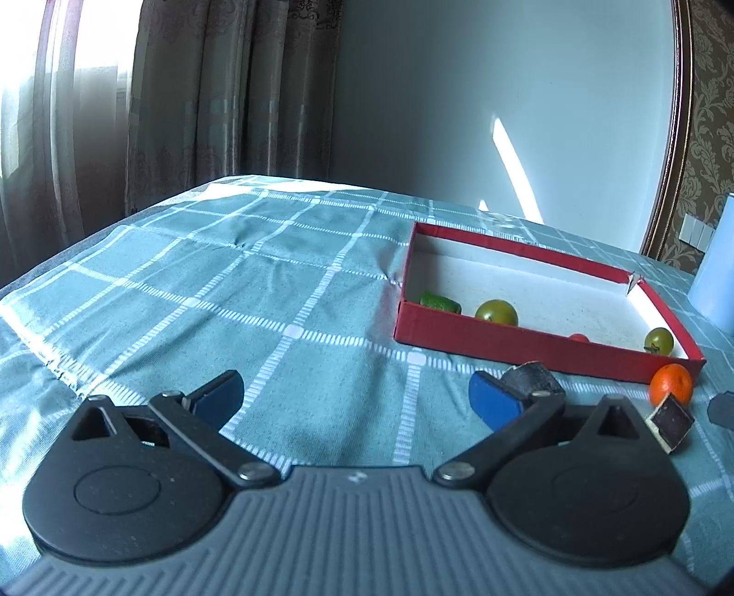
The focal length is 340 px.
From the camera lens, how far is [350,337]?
9.45 inches

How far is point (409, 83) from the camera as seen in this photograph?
1056mm

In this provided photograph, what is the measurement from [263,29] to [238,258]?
868 mm

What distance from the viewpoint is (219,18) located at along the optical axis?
0.603m

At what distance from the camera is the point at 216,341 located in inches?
8.60

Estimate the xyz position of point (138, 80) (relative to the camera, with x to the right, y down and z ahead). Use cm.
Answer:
(-49.5, -47.5, 54.6)

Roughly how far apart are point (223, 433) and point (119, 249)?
0.290m

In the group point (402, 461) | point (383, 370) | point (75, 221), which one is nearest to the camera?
point (402, 461)

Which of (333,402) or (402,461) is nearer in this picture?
(402,461)

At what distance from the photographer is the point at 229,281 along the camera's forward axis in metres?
0.289

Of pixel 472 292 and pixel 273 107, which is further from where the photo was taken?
pixel 273 107

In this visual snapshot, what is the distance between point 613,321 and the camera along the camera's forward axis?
300mm

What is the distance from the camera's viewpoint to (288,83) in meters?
1.015

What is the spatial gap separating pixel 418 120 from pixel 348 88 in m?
0.306

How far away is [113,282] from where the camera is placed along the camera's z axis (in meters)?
0.262

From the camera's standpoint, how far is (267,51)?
80.2cm

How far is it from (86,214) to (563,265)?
90.9 cm

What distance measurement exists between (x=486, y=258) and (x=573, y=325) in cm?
13.3

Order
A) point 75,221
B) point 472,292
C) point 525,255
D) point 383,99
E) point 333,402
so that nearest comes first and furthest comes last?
1. point 333,402
2. point 472,292
3. point 525,255
4. point 75,221
5. point 383,99

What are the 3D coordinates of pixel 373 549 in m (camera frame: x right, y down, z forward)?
(0.003, 0.040, 0.041)

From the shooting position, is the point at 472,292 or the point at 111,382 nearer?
the point at 111,382

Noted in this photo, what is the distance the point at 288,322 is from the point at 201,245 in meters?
0.165

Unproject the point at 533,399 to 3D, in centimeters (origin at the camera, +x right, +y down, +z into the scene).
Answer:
(5.5, 3.4, 9.3)
